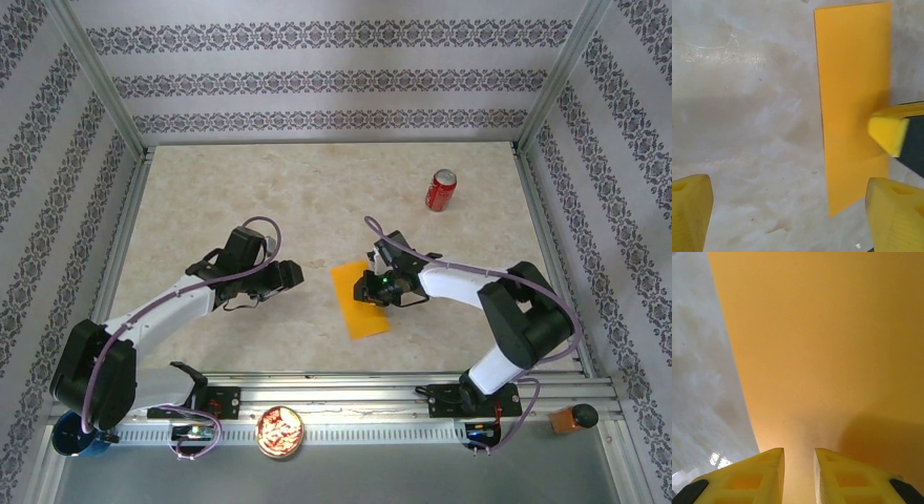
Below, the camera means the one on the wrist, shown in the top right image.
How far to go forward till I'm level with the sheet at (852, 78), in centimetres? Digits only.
15.6
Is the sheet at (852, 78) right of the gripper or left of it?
right
